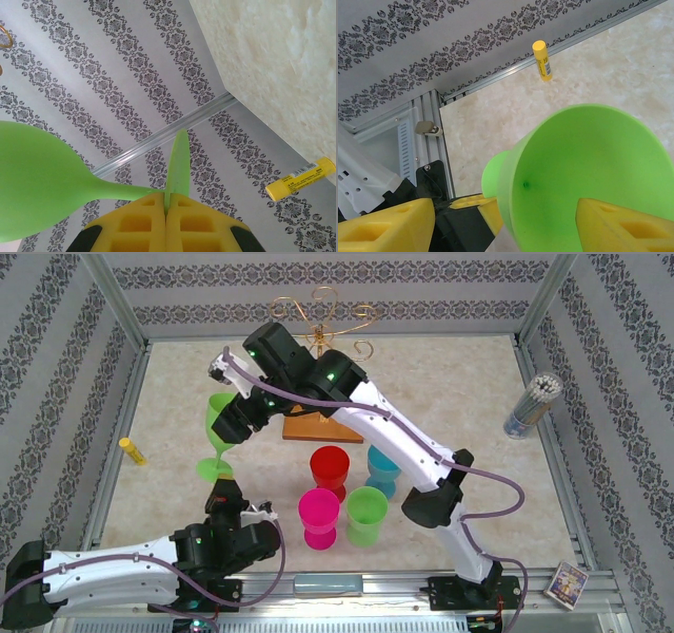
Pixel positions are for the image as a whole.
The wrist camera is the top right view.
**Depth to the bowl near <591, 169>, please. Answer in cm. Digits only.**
13.6

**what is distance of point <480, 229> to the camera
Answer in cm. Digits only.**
21.2

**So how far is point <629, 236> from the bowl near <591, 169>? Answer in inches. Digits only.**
3.0

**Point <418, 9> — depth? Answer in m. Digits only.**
0.423

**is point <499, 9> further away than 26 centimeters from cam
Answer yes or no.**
yes

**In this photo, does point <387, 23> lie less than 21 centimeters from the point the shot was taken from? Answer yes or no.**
no

